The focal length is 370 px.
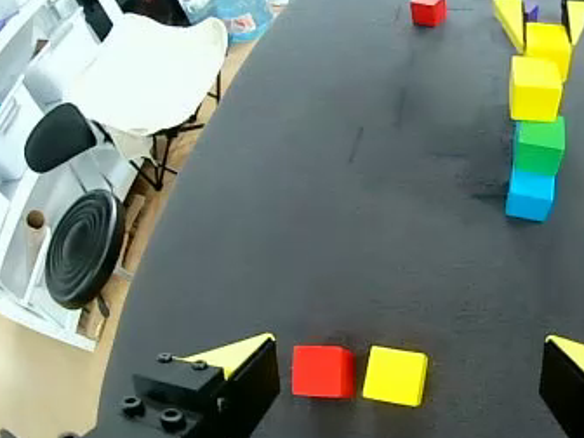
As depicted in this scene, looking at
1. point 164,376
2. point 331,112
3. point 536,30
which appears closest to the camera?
point 164,376

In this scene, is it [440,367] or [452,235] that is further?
[452,235]

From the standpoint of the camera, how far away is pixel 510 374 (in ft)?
0.590

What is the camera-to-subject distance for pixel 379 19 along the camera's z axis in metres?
0.395

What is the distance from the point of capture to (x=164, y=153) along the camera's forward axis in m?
1.532

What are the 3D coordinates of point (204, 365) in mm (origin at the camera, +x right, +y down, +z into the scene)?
(-24, 36, 85)

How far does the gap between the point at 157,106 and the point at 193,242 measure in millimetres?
953

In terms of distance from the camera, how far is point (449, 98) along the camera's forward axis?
0.296 m

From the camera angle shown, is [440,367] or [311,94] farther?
[311,94]

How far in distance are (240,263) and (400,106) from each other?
0.196 metres

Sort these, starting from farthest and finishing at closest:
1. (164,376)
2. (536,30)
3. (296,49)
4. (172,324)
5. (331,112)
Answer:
(296,49) → (331,112) → (172,324) → (536,30) → (164,376)

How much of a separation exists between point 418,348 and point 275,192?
0.174m

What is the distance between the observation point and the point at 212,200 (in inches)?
13.49

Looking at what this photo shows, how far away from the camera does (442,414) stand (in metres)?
0.187

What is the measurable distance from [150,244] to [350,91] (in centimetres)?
25.0

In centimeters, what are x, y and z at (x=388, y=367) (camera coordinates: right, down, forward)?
(5.0, 8.4, 18.9)

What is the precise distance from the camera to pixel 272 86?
1.295 ft

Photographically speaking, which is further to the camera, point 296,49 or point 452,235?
point 296,49

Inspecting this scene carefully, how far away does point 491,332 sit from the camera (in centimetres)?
19.7

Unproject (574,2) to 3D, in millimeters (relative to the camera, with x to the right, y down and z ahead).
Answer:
(175, -150, 158)

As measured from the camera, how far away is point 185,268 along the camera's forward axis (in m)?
0.318

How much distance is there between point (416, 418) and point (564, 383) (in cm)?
14.9

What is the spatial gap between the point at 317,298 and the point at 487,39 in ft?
1.043
